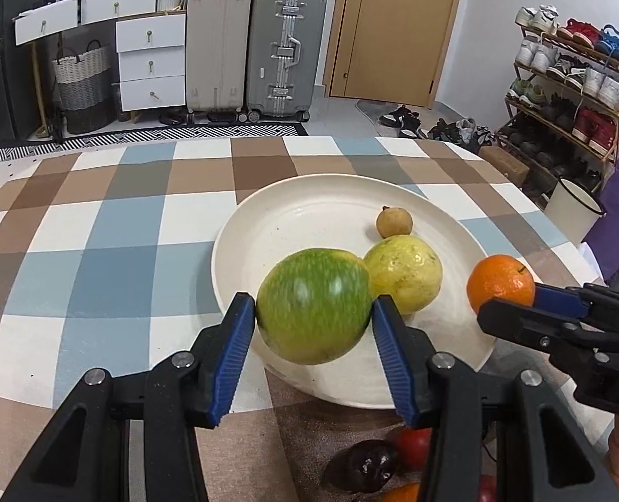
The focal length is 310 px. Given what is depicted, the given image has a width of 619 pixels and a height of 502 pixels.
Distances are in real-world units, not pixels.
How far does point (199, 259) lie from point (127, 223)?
0.079 metres

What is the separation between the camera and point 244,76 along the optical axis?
126.6 cm

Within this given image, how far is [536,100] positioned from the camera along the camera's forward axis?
1.054m

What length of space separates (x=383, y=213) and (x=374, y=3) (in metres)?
1.980

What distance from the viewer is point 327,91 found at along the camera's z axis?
73.49 inches

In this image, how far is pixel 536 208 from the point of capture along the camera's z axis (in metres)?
0.334

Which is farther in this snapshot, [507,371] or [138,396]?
[507,371]

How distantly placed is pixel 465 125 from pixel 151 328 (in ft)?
6.319

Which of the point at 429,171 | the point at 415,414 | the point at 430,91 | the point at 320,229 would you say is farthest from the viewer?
the point at 430,91

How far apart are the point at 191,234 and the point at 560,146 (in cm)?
164.6

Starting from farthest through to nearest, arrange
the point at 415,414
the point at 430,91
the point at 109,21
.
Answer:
1. the point at 430,91
2. the point at 109,21
3. the point at 415,414

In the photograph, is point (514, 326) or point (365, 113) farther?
point (365, 113)

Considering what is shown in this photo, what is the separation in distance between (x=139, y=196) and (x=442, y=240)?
0.272 m

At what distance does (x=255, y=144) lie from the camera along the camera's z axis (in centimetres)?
33.9

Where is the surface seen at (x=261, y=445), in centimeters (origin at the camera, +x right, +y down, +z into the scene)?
(-2.4, 9.8, 13.0)

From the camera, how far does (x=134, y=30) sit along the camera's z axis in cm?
93.3

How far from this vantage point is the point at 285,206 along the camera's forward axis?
242 millimetres

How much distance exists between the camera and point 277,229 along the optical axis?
232mm

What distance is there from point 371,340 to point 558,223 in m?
1.155

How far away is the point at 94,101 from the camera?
112.7 cm

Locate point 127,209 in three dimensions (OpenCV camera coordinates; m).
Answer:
(-0.159, -0.032, 0.233)

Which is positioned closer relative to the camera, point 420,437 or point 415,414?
point 415,414

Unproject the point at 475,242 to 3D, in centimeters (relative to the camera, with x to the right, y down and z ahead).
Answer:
(13.2, -0.4, 21.9)
